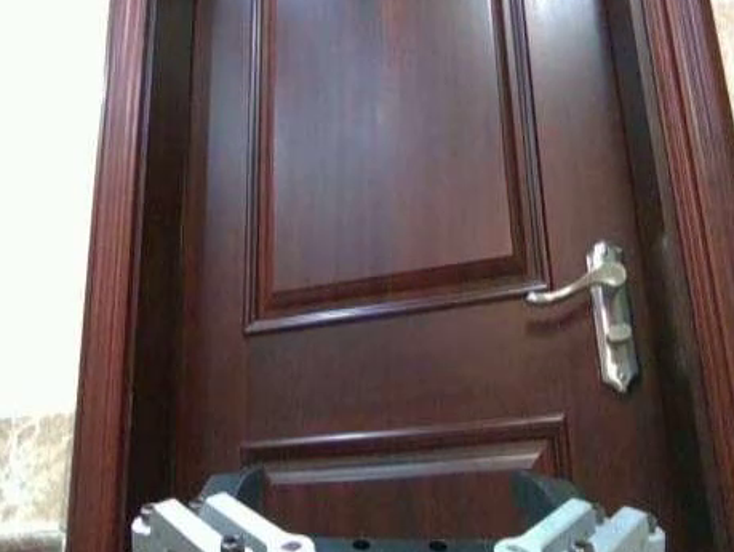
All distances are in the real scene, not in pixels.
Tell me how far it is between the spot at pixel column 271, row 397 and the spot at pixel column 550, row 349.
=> 393mm
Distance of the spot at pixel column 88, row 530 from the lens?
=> 644mm
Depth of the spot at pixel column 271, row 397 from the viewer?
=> 750mm
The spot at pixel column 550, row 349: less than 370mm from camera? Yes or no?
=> No
